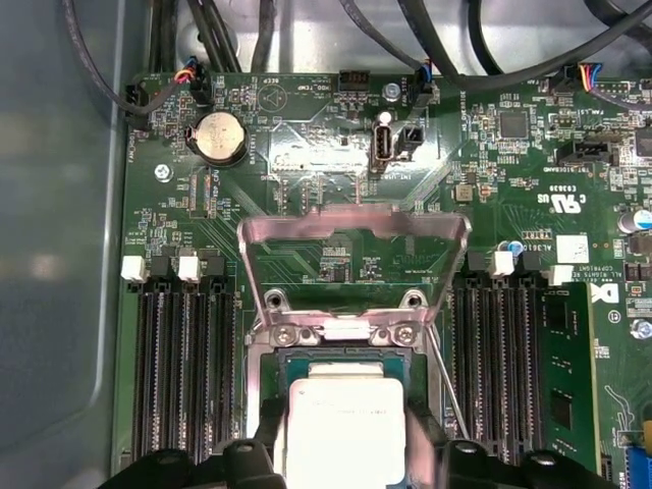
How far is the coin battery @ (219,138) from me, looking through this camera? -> 16.2 cm.
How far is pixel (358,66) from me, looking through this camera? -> 18.6 cm.
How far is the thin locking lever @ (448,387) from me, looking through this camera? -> 15.7 cm.
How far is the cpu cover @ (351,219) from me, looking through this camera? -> 16.5 cm.
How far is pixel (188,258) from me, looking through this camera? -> 14.5 cm.
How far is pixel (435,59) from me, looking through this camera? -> 14.3 cm.
